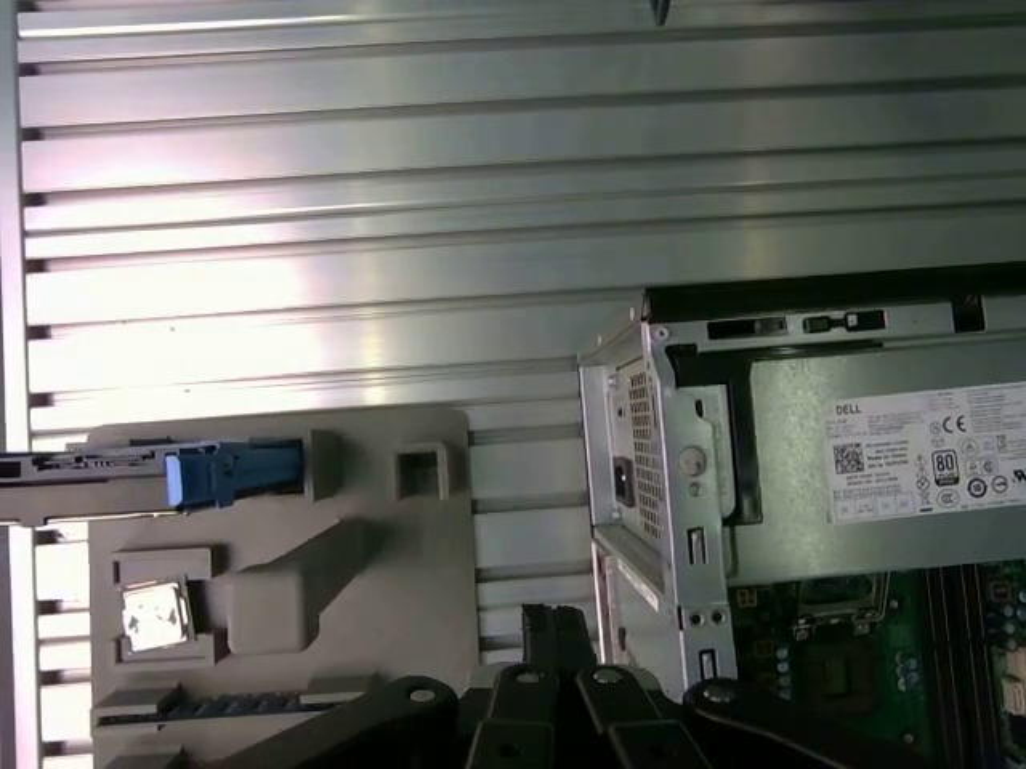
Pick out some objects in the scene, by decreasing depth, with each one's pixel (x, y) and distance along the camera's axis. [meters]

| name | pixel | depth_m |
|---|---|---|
| silver CPU chip | [154, 614] | 0.342 |
| gray bar with blue latch | [157, 476] | 0.213 |

